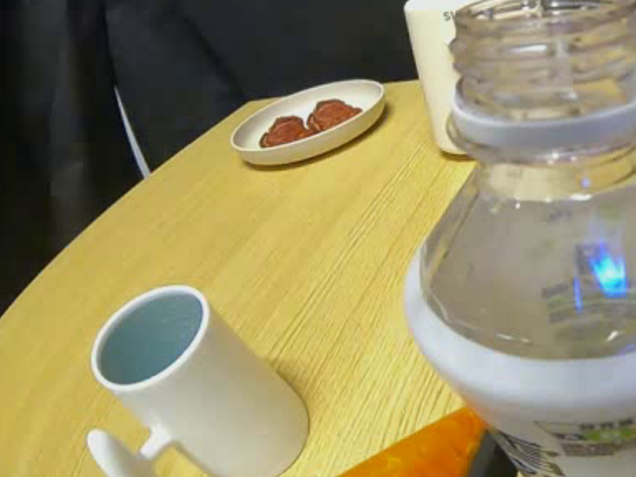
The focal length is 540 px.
The white cup located at (201,393) is less than 40 centimetres from camera, true?
Yep.
Estimate, in the real 3D scene, the distance from the white toaster located at (433,47) to the white cup located at (201,393). Answer in cm. Spell it out.
Thirty-three centimetres.
Is the white toaster located at (433,47) more remote from the camera than point (380,68)?
Nope.
